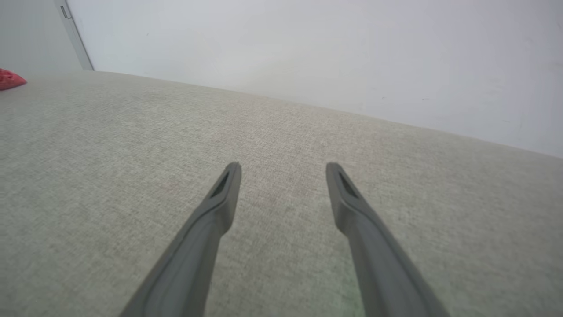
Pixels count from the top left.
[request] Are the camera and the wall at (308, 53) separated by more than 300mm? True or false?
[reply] True.
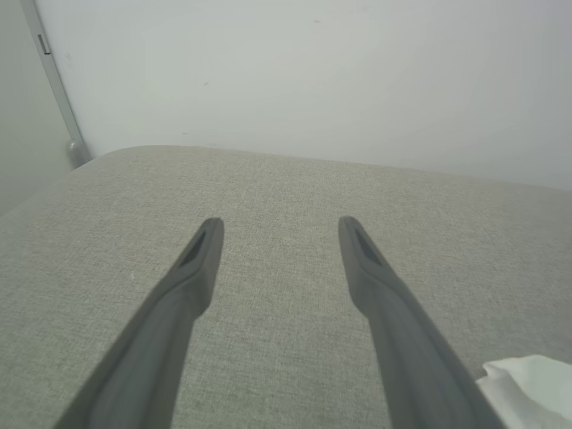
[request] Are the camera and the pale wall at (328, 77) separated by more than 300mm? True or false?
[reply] True.
